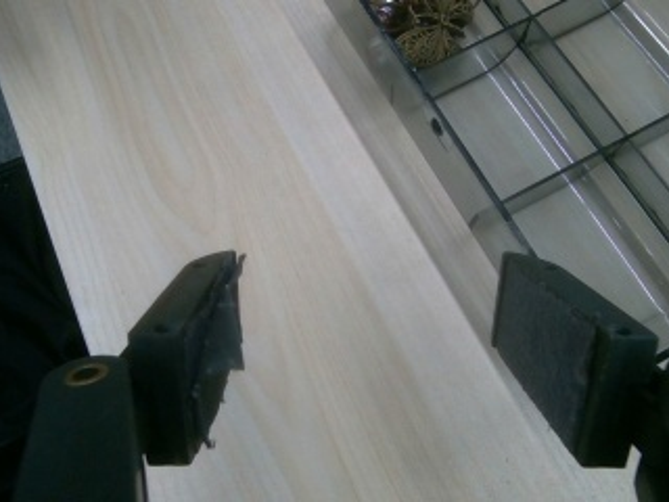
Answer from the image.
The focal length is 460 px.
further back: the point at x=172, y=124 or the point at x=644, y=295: the point at x=172, y=124
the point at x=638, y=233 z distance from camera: 17.4 cm
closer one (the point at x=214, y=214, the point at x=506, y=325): the point at x=506, y=325
